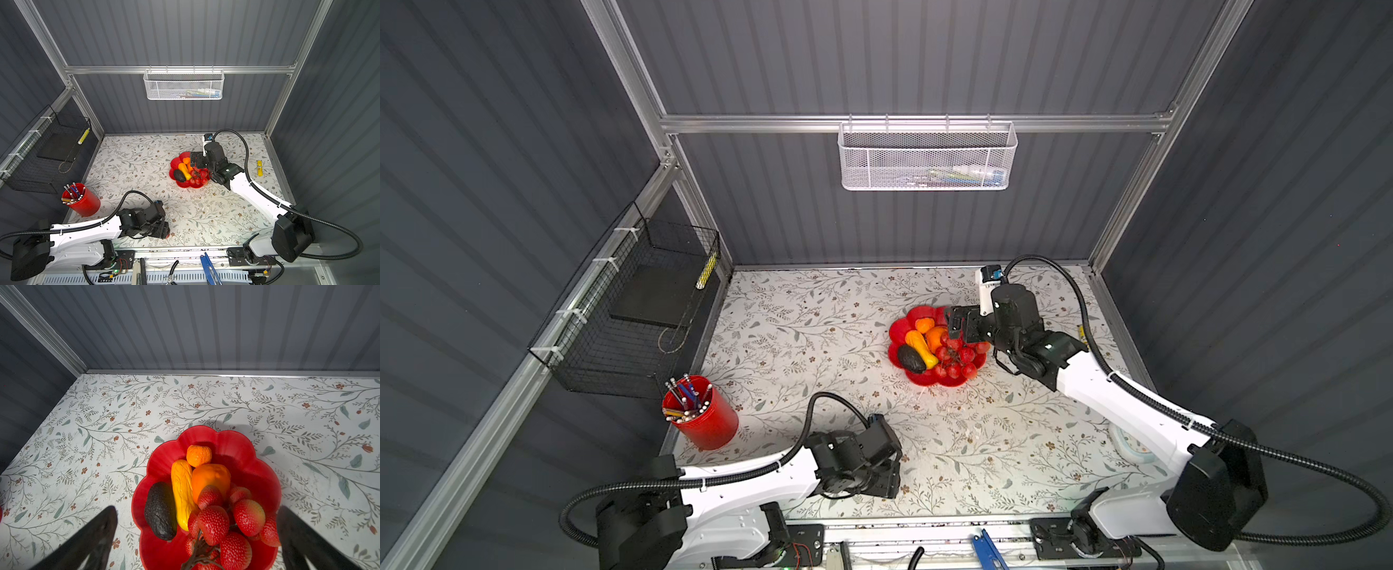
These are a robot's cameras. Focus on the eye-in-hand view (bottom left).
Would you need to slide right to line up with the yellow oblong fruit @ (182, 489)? no
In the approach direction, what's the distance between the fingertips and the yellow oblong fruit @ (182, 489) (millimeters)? Still 148 millimeters.
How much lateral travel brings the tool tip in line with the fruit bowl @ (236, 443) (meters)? Close to 0.081 meters right.
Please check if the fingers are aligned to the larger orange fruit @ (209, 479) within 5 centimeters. no
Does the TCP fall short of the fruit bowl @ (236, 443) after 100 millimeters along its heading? yes
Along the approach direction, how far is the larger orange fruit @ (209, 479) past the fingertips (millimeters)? 135 millimeters along the approach axis.
